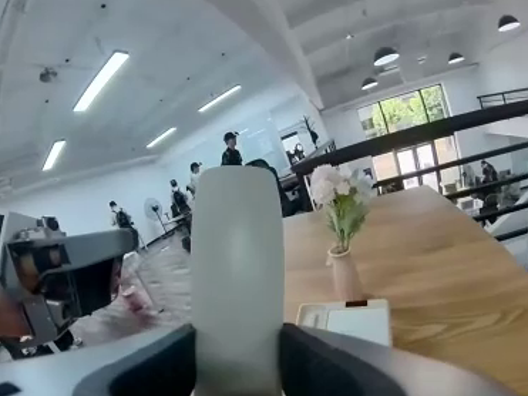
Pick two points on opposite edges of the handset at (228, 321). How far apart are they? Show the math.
Real size: about 4.3 cm
Opposite edges: (192, 321), (282, 321)
Size in the image = 282 - 192 = 90 px
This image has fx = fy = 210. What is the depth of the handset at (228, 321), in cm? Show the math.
Depth = focal length * real size / size in the image = 210 * 4.3 / 90 = 10.0 cm
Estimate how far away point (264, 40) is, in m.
1.637
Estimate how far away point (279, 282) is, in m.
0.100
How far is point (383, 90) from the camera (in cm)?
490.7
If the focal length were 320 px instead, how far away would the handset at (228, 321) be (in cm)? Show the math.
Depth = focal length * real size / size in the image = 320 * 4.3 / 90 = 15.3 cm
